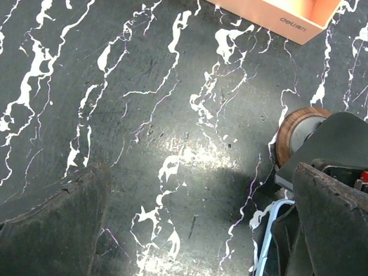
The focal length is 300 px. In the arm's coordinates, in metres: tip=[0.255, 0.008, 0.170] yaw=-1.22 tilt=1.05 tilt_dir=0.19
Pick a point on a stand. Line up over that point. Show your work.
Stand: at (335, 144)
Spot straight below the gripper: (161, 175)
Offset right in the image ≈ 0.157 m
Offset up in the image ≈ 0.028 m
Image right, in the arm's axes = (cos(yaw), sin(yaw)) = (cos(-1.22), sin(-1.22)) = (0.344, -0.939)
Image up, in the arm's axes = (-sin(yaw), cos(yaw)) = (0.939, 0.344)
Move = offset right · image right + offset up · image up = 0.157 · (0.344, -0.939) + 0.028 · (0.939, 0.344) = (0.080, -0.138) m
Goal = tip + move = (0.255, 0.008) + (0.080, -0.138) = (0.335, -0.130) m
Length of the move = √(0.080² + (-0.138)²) = 0.160 m
Lined up to begin with (within 0.02 m)? 0.160 ≥ 0.02, so no
